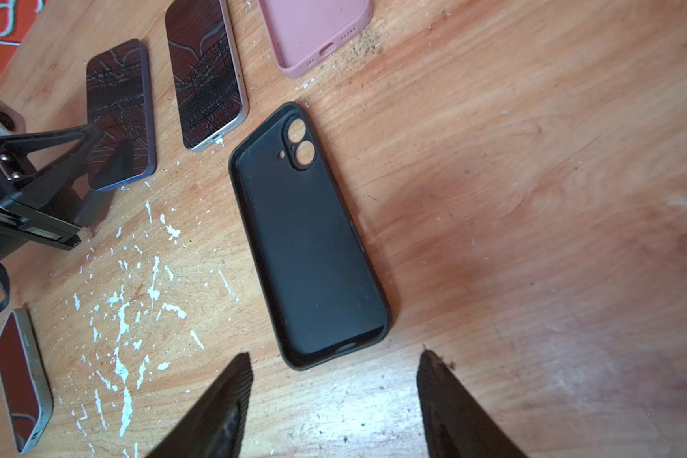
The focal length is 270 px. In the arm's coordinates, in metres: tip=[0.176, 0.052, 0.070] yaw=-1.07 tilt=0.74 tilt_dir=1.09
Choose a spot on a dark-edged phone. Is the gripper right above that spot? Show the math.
Dark-edged phone: pixel (119, 85)
Going straight down, the gripper lands at: (379, 325)
Offset right in the picture ≈ -0.285 m
Offset up in the picture ≈ 0.205 m
Picture right, in the arm's axes = (cos(yaw), sin(yaw)) = (cos(-1.07), sin(-1.07)) = (0.480, -0.877)
Picture up, in the arm's axes = (-sin(yaw), cos(yaw)) = (0.877, 0.480)
Move = offset right · picture right + offset up · picture up = -0.285 · (0.480, -0.877) + 0.205 · (0.877, 0.480) = (0.043, 0.348) m
Target = tip + move = (0.176, 0.052) + (0.043, 0.348) = (0.219, 0.400) m
Length of the move = √(0.043² + 0.348²) = 0.351 m
Lined up (within 0.02 m)? 0.351 ≥ 0.02, so no
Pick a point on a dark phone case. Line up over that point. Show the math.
Dark phone case: pixel (329, 310)
Going straight down, the gripper lands at: (379, 325)
Offset right in the picture ≈ -0.031 m
Offset up in the picture ≈ 0.004 m
Picture right, in the arm's axes = (cos(yaw), sin(yaw)) = (cos(-1.07), sin(-1.07)) = (0.480, -0.877)
Picture up, in the arm's axes = (-sin(yaw), cos(yaw)) = (0.877, 0.480)
Move = offset right · picture right + offset up · picture up = -0.031 · (0.480, -0.877) + 0.004 · (0.877, 0.480) = (-0.011, 0.029) m
Target = tip + move = (0.176, 0.052) + (-0.011, 0.029) = (0.165, 0.081) m
Length of the move = √((-0.011)² + 0.029²) = 0.031 m
Lined up already (within 0.02 m)? 0.031 ≥ 0.02, so no
